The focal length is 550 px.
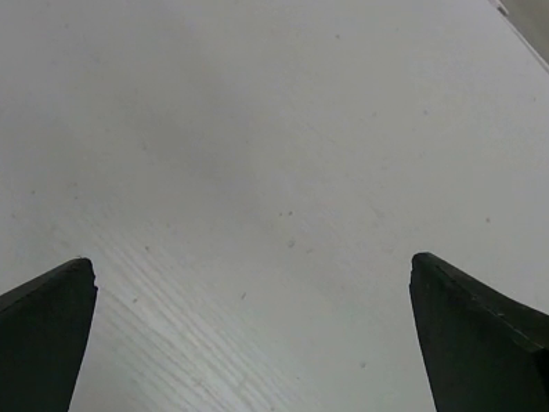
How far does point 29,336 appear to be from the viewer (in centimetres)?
10.9

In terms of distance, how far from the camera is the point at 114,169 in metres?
0.294

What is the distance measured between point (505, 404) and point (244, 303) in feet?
0.744

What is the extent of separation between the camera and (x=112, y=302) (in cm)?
27.8

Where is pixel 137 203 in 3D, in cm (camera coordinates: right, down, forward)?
(-7.4, -0.1, 29.5)

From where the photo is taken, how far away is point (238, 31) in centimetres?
35.0

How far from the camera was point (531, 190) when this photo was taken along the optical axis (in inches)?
17.10

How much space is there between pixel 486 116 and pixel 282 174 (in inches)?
7.67

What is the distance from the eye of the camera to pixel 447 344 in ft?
0.385

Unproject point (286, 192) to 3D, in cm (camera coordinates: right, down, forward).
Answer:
(0.8, -0.8, 33.7)

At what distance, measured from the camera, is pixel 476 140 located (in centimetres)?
42.1

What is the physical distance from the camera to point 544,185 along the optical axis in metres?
0.442

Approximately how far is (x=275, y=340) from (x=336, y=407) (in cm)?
5.4

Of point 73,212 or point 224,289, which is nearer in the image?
point 73,212

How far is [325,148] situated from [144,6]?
142 mm

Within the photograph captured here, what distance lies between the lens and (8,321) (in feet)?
0.331

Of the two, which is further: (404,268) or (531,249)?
(531,249)

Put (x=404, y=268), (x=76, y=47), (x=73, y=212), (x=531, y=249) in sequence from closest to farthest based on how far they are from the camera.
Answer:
(x=73, y=212) < (x=76, y=47) < (x=404, y=268) < (x=531, y=249)

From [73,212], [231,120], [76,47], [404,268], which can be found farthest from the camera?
[404,268]

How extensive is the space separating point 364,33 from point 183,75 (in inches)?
5.82

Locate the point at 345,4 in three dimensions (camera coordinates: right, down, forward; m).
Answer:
(0.051, -0.147, 0.396)

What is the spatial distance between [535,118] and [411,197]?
6.42 inches

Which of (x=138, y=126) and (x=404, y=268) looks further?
(x=404, y=268)
